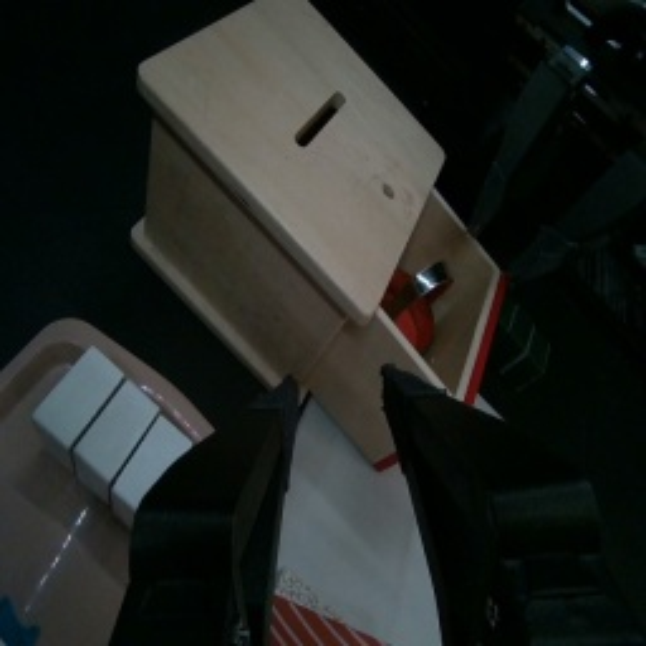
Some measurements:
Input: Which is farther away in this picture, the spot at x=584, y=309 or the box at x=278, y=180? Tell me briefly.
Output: the spot at x=584, y=309
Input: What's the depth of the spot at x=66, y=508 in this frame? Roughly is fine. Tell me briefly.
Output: 8 inches or so.
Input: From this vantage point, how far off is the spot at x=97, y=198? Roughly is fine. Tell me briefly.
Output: Close to 10 inches.
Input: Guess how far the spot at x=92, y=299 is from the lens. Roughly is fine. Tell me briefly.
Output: Depth: 9 inches.
